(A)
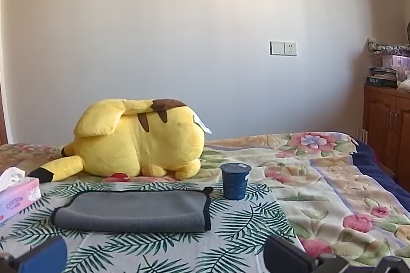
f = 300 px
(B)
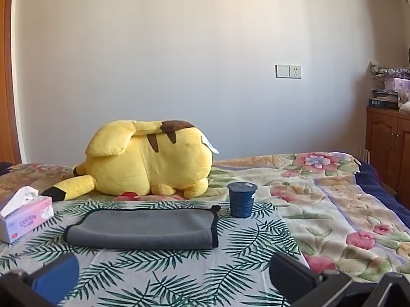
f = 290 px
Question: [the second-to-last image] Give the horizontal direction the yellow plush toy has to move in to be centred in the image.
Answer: right

